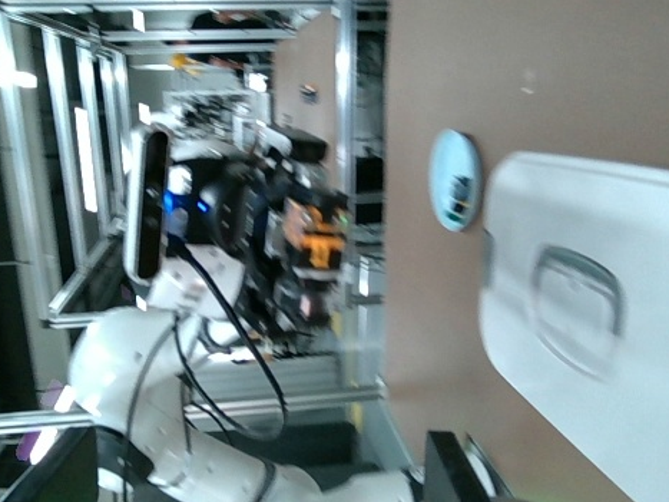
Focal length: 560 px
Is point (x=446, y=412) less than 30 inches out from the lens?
no

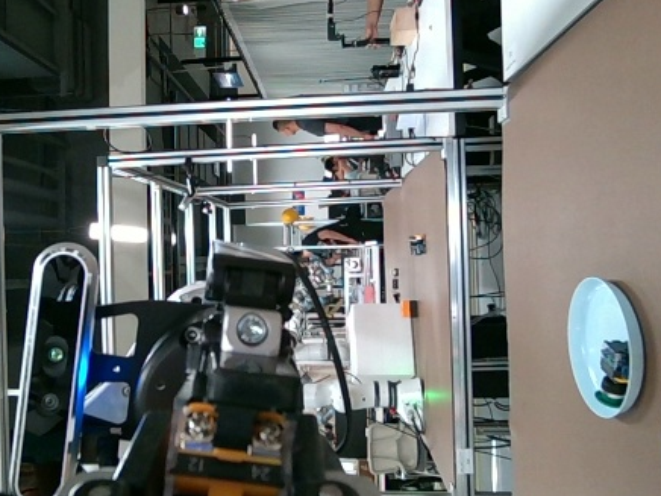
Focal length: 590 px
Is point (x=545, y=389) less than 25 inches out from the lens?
no

